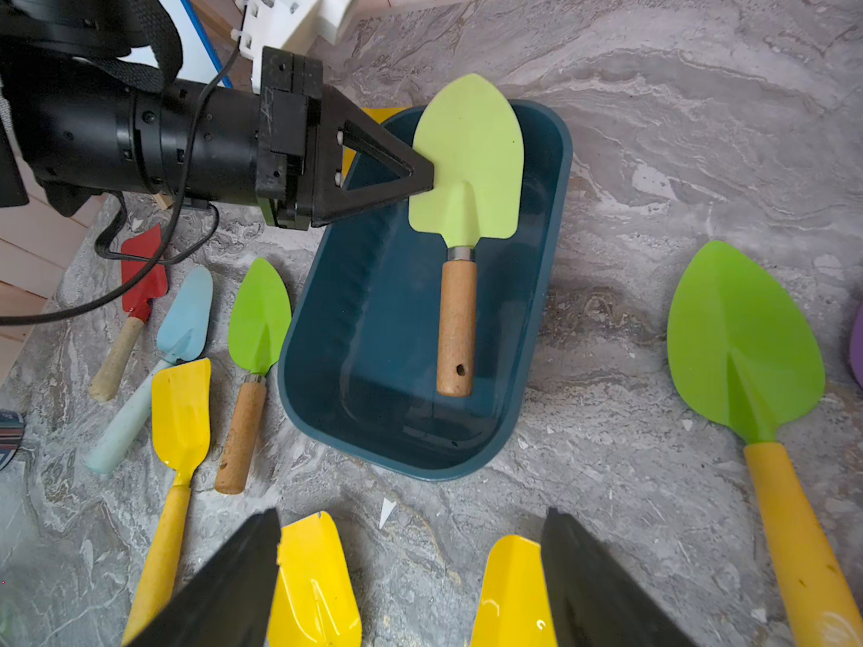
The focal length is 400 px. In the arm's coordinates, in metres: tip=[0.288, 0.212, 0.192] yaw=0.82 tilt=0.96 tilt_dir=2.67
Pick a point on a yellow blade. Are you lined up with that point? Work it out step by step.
Yellow blade: at (512, 636)
Where the gripper would land if it went straight down: (522, 521)
Gap right in the image ≈ -0.010 m
Gap up in the image ≈ -0.055 m
Image right, in the arm's axes = (cos(yaw), sin(yaw)) = (cos(0.82), sin(0.82)) = (0.682, 0.731)
Image up, in the arm's axes = (-sin(yaw), cos(yaw)) = (-0.731, 0.682)
Move = gap right * image right + gap up * image up = -0.010 * (0.682, 0.731) + (-0.055) * (-0.731, 0.682) = (0.033, -0.045) m
Goal = tip + move = (0.288, 0.212) + (0.033, -0.045) = (0.321, 0.167) m
Distance to move = sqrt(0.033^2 + (-0.045)^2) = 0.056 m
Lined up (within 0.02 m)? 0.056 >= 0.02, so no
